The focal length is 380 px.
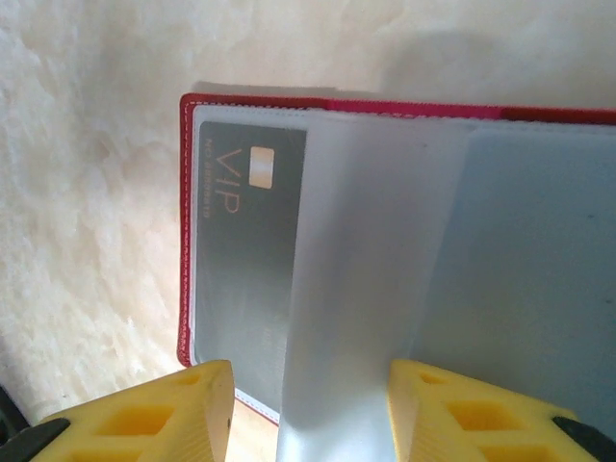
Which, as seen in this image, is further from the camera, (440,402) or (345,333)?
(345,333)

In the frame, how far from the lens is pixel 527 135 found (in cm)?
6.9

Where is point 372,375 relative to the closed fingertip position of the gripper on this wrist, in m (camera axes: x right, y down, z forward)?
(0.015, -0.001, 0.000)

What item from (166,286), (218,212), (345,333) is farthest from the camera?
(166,286)

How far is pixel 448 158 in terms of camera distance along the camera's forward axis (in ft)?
0.249

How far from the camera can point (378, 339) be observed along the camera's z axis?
90 millimetres

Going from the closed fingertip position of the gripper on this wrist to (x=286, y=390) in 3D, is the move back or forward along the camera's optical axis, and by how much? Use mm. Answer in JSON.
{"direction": "forward", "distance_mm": 20}

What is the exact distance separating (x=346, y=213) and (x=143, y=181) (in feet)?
0.356

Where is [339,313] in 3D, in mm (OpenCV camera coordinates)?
(8, 19, 94)

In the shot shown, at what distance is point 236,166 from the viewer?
117 millimetres

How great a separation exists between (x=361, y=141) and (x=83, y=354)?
23.3cm

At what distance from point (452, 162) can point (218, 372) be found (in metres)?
0.067

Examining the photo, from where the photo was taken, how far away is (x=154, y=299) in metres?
0.172

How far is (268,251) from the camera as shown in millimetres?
113

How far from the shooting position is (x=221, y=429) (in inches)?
3.35

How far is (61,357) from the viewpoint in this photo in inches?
10.14

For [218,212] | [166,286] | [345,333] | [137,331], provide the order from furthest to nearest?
[137,331] → [166,286] → [218,212] → [345,333]

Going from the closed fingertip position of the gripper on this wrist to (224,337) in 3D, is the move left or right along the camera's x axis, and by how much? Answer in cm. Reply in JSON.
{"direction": "left", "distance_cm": 3.0}

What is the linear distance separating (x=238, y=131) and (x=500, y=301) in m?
0.083

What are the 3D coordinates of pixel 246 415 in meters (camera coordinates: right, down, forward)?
(-0.024, 0.070, 0.146)

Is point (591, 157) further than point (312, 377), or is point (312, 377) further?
point (312, 377)

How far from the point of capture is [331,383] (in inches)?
3.96

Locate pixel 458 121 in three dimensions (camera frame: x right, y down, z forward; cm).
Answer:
(3.0, -2.3, 7.5)

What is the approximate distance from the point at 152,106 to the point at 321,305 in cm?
10.8

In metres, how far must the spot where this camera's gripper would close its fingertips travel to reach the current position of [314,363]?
0.009

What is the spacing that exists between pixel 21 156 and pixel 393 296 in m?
0.263

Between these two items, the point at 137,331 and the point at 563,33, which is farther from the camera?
the point at 137,331
